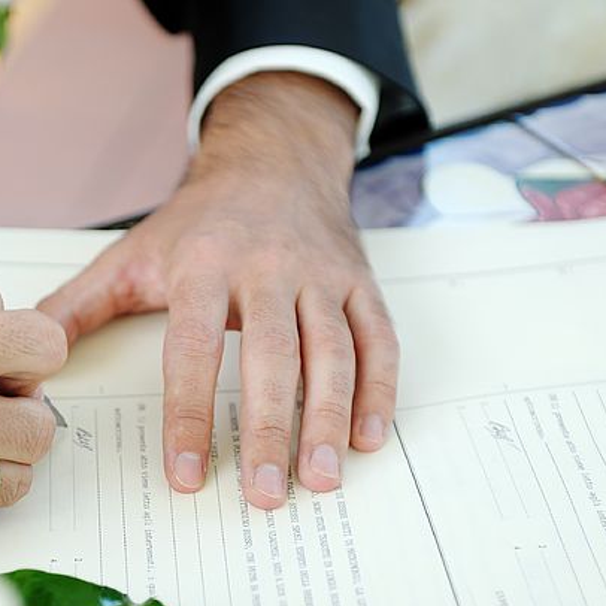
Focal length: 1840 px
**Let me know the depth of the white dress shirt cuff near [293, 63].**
Approximately 85.9 centimeters

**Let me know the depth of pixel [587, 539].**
Approximately 64.1 centimeters

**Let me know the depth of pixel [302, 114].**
Approximately 84.4 centimeters

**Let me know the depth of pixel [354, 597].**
Approximately 62.3 centimeters

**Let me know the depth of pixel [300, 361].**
Approximately 72.8 centimeters

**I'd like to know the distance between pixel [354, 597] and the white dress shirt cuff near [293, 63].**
Approximately 33.3 centimeters

